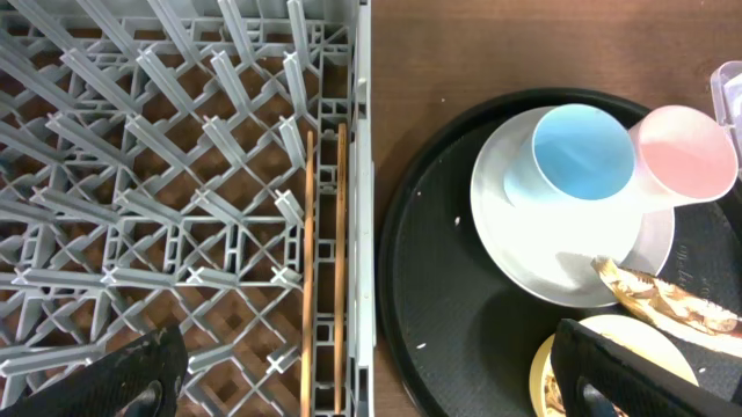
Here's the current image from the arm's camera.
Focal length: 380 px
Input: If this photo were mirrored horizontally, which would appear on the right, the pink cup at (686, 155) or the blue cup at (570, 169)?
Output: the blue cup
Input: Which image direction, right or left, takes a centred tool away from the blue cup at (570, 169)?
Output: left
